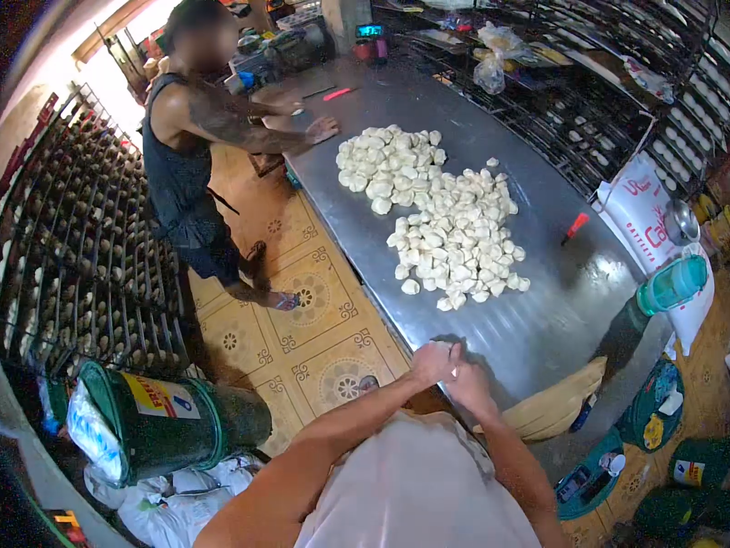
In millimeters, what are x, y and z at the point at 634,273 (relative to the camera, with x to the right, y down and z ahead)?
(878, -3, 599)

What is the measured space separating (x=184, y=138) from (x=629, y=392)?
2.028 metres

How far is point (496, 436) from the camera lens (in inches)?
16.77

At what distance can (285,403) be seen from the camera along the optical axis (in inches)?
57.01

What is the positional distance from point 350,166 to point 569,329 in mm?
825

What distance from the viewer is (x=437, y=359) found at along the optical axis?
54.3 centimetres

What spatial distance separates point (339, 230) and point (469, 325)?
0.465 m

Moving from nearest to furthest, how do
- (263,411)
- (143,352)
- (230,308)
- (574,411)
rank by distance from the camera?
(574,411) → (143,352) → (263,411) → (230,308)

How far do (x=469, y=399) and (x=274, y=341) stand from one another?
4.373ft

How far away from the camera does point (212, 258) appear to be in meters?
1.293

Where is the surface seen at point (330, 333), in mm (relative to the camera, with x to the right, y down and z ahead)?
(-197, 330, 1544)

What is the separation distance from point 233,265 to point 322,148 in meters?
0.744

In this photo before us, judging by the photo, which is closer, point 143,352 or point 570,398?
point 570,398

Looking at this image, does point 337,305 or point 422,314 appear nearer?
point 422,314

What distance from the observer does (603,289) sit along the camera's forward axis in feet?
1.989

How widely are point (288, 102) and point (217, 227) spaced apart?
0.692 m

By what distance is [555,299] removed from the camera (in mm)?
633

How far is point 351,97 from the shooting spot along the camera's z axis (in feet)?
3.706

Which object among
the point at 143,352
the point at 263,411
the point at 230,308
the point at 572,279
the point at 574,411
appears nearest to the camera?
the point at 574,411

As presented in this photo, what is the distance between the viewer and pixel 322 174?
0.916 metres

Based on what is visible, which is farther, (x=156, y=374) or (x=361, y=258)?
(x=156, y=374)

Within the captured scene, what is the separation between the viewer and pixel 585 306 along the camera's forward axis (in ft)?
2.006

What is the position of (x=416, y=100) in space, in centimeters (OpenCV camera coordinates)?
(21.1, -79.0, 108.1)
